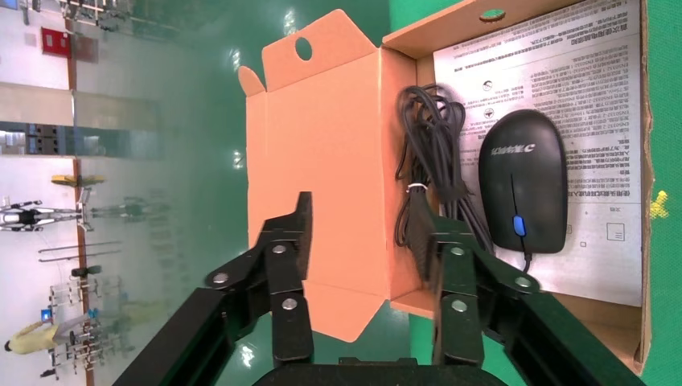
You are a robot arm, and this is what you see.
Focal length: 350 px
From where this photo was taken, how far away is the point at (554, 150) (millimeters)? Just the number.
225
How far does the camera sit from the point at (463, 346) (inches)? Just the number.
3.3
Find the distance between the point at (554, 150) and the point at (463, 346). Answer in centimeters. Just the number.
19.1
